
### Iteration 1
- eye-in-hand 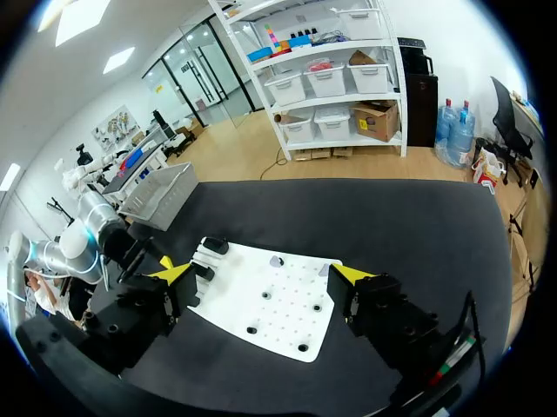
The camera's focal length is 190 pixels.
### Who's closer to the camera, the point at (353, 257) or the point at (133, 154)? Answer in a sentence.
Between the point at (133, 154) and the point at (353, 257), the nearer to the camera turns out to be the point at (353, 257).

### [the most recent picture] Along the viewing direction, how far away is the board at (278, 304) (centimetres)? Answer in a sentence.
The depth of the board at (278, 304) is 24.1 centimeters.

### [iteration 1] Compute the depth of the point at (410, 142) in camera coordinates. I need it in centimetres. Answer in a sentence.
The camera's distance to the point at (410, 142) comes out to 124.3 centimeters.


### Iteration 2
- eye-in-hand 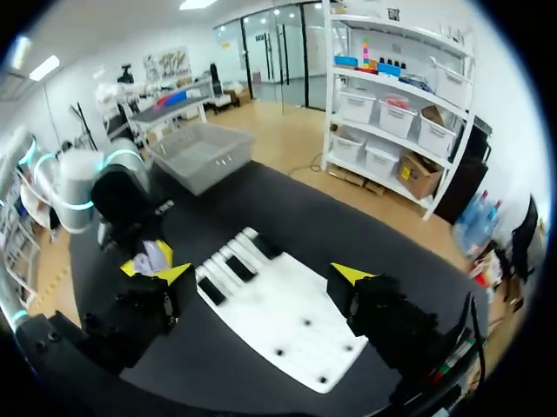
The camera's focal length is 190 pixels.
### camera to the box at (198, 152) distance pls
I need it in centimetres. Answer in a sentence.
The camera sees the box at (198, 152) at a depth of 63.6 centimeters.


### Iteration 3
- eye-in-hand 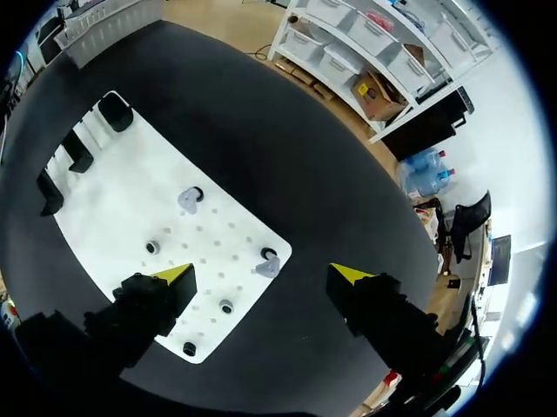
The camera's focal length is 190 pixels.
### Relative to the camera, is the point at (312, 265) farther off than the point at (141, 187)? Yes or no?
Yes

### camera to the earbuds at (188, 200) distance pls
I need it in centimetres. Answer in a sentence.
The depth of the earbuds at (188, 200) is 11.9 centimeters.

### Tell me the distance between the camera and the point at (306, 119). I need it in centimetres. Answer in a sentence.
In camera coordinates, the point at (306, 119) has a depth of 20.9 centimeters.


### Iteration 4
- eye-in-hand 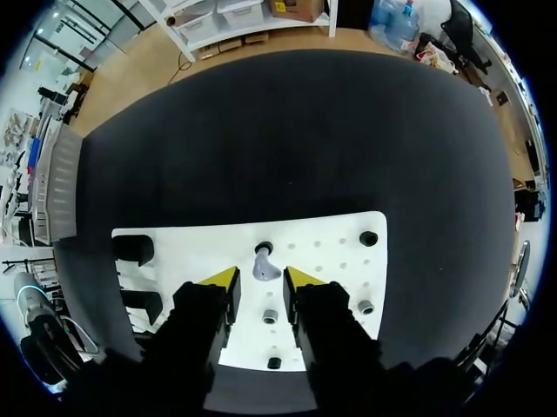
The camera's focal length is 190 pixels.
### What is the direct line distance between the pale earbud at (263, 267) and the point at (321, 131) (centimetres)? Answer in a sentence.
The distance separating the pale earbud at (263, 267) and the point at (321, 131) is roughly 11.5 centimeters.

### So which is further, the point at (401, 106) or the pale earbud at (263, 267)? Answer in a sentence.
Comparing the point at (401, 106) with the pale earbud at (263, 267), the object at greater depth is the point at (401, 106).

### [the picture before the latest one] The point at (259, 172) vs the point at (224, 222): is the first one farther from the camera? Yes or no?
Yes

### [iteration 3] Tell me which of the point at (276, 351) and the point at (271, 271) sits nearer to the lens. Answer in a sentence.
For the point at (276, 351) versus the point at (271, 271), closer to the camera is the point at (271, 271).

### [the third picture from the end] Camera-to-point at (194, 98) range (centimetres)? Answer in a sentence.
The z-distance from the camera to the point at (194, 98) is 163.7 centimeters.

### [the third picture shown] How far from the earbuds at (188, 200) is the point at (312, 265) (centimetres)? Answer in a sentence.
The segment joining the point at (312, 265) and the earbuds at (188, 200) has a length of 12.9 centimeters.

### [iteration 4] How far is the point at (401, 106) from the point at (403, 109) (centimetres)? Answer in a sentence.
The estimated distance from the point at (403, 109) to the point at (401, 106) is 0.4 centimeters.

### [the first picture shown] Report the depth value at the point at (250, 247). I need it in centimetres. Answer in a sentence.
From where the picture was taken, the point at (250, 247) is about 33.2 centimeters away.

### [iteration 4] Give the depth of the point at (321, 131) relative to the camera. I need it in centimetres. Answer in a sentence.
Looking through the camera, the point at (321, 131) is about 14.1 centimeters away.

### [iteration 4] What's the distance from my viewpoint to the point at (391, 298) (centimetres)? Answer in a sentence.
The point at (391, 298) appears at a camera distance of 12.1 centimeters.

